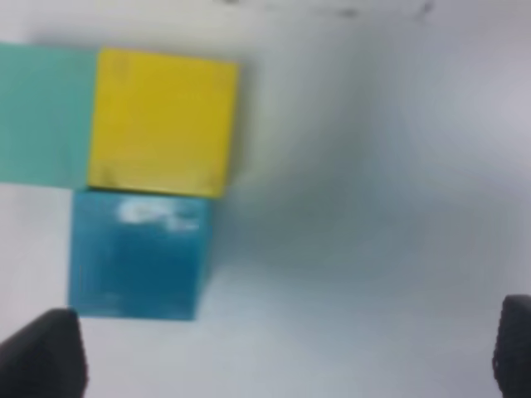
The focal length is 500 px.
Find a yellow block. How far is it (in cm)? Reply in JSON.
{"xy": [163, 115], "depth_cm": 14.8}
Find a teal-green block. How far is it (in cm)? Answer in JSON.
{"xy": [46, 82], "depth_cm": 14.6}
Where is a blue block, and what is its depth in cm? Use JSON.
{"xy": [113, 240], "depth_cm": 14.9}
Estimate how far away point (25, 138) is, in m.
0.15
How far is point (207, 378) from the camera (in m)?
0.19
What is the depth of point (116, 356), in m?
0.19
